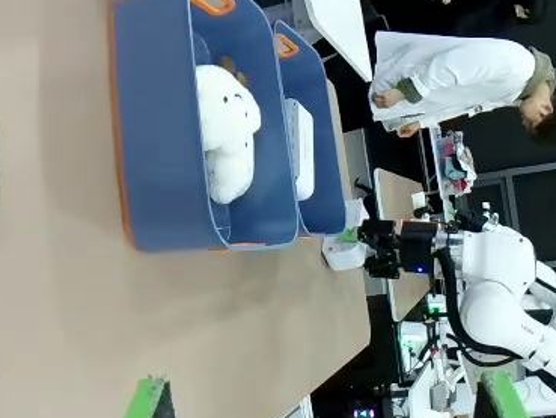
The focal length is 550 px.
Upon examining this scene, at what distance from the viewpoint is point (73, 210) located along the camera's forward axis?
42.7cm

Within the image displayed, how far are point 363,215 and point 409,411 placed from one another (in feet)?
4.542

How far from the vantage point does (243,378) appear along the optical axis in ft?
2.083

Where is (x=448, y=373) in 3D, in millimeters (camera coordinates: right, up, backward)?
(840, -815, -2537)

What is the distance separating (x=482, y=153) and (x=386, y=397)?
3003 mm

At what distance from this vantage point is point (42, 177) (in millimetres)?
402

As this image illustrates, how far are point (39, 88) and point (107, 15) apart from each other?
133 mm

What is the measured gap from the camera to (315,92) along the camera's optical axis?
0.825m

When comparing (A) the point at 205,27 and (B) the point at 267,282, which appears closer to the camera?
(A) the point at 205,27

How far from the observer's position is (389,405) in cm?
217.5

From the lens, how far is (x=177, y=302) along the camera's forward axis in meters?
0.543

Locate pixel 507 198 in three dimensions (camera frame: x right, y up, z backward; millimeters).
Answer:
(1967, 108, -4429)

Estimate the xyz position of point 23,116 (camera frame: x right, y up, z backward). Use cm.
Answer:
(-19.7, 7.2, -38.9)

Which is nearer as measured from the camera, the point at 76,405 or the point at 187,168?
the point at 76,405

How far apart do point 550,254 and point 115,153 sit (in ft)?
14.793

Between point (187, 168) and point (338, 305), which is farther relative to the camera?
point (338, 305)

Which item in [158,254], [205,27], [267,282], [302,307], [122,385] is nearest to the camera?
[122,385]

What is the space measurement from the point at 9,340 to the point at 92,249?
0.117 metres

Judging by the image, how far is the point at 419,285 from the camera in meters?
2.476

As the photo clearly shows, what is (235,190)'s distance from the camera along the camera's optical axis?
0.604m

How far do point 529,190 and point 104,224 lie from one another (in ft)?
14.817

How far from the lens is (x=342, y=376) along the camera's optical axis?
2144 millimetres

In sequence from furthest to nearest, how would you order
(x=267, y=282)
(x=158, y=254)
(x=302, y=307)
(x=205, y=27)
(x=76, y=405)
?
1. (x=302, y=307)
2. (x=267, y=282)
3. (x=205, y=27)
4. (x=158, y=254)
5. (x=76, y=405)
